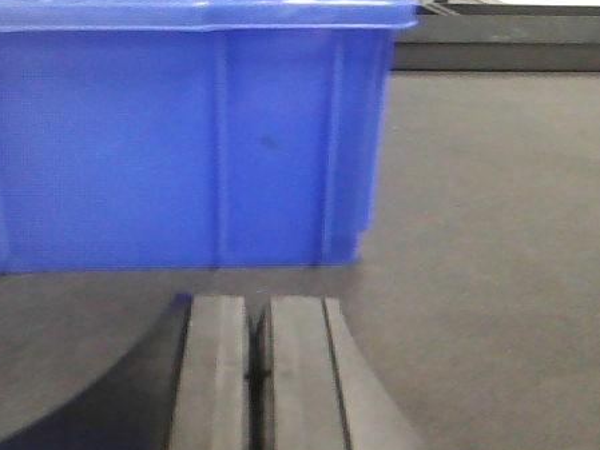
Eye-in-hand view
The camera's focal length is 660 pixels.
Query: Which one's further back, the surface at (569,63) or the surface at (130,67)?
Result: surface at (569,63)
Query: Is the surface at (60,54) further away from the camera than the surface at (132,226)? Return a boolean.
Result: false
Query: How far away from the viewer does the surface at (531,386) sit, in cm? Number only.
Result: 34.4
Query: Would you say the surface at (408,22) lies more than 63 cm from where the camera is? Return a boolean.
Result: false
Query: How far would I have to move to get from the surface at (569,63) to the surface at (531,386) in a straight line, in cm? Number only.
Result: 88.1
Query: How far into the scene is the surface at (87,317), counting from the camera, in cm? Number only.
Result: 36.9
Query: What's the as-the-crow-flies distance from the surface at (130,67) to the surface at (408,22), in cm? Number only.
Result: 15.5
